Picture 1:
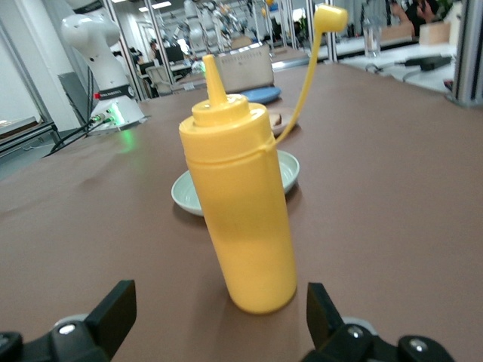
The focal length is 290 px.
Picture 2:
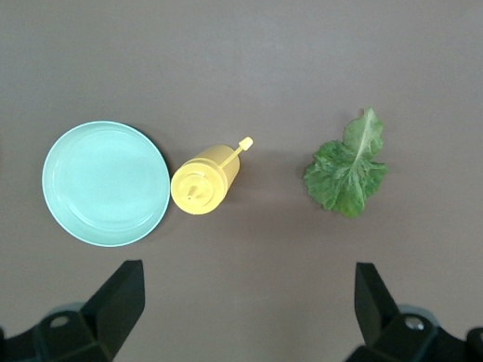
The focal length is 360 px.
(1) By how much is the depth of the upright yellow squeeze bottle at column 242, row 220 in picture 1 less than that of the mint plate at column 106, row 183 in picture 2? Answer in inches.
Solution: 15 inches
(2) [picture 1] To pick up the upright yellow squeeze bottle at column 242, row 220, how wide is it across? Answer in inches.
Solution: roughly 2 inches
